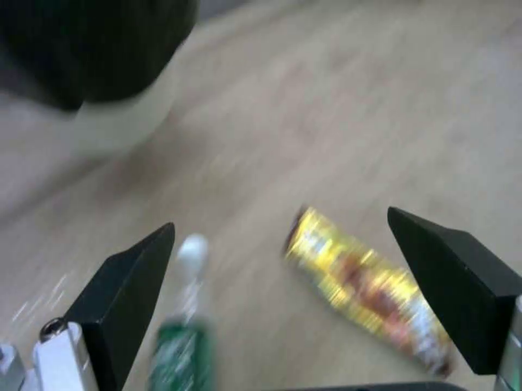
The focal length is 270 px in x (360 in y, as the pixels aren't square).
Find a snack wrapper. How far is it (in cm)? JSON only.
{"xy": [374, 294], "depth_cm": 31.1}
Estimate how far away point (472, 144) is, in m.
0.483
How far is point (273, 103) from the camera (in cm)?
57.5
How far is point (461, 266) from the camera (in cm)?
8.2
